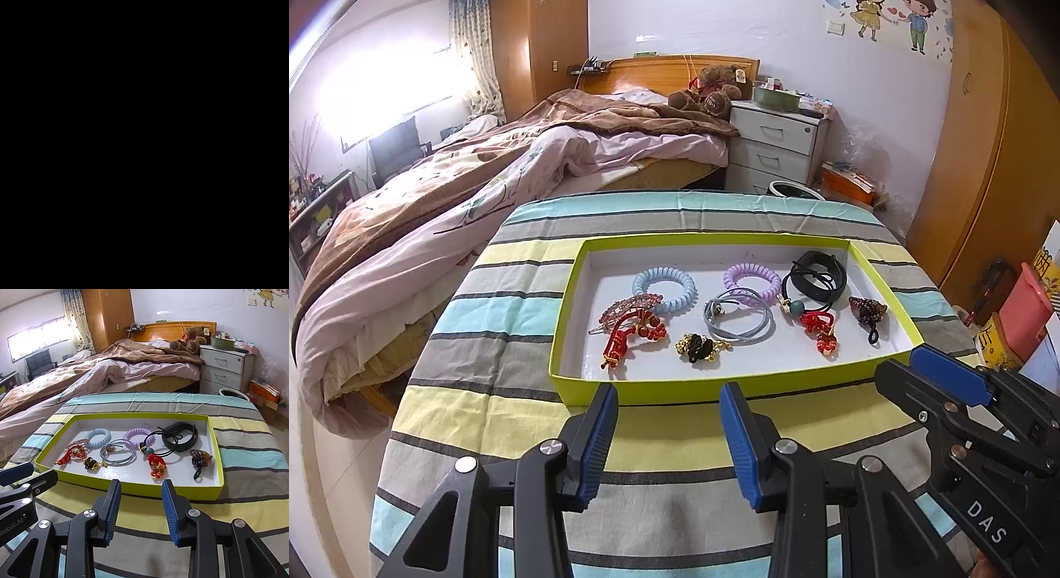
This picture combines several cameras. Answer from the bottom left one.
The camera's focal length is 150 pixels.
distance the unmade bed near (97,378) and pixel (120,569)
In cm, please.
Best guess: 80.4cm.
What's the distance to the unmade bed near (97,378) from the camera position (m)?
The unmade bed near (97,378) sits about 0.750m away.
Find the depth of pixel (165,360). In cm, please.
I'd say 107.7cm.
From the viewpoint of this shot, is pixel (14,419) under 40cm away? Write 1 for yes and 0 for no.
0
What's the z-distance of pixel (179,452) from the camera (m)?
0.239m or so.
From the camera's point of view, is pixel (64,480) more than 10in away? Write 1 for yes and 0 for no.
0
